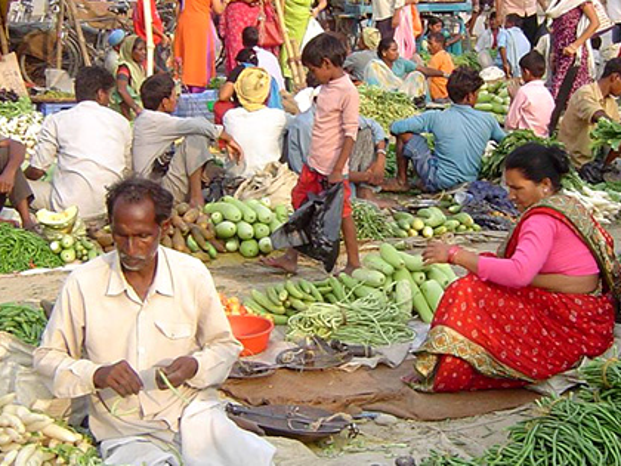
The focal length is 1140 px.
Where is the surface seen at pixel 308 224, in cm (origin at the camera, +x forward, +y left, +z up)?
(681, 1, 5)

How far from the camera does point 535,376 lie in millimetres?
4796

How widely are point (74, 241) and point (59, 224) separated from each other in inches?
6.1

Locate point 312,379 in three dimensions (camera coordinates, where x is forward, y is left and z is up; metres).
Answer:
(5.20, -0.01, -0.67)

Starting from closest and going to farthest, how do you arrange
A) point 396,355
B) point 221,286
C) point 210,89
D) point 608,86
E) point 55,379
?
point 55,379, point 396,355, point 221,286, point 608,86, point 210,89

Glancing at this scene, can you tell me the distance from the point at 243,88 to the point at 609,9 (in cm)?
821

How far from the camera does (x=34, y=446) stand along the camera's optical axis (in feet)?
12.1

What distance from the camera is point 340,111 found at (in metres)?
6.79

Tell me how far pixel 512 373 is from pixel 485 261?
53 centimetres

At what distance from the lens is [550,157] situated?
4.70m

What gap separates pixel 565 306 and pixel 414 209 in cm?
400

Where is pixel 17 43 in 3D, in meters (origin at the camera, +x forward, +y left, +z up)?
(15.10, 3.83, 2.47)

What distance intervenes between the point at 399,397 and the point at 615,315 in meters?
1.15

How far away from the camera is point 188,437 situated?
3627 mm

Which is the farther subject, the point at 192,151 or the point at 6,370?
the point at 192,151

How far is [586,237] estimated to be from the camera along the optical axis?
4.67 meters

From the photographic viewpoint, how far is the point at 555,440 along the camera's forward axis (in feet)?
11.6

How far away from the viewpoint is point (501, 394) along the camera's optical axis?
4892 mm

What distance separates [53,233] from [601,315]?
3873mm

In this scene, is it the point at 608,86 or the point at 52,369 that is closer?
the point at 52,369

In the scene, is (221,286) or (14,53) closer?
(221,286)

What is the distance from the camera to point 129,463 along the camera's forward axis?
11.6 feet

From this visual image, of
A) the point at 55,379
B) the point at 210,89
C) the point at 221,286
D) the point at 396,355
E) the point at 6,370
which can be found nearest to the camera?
the point at 55,379
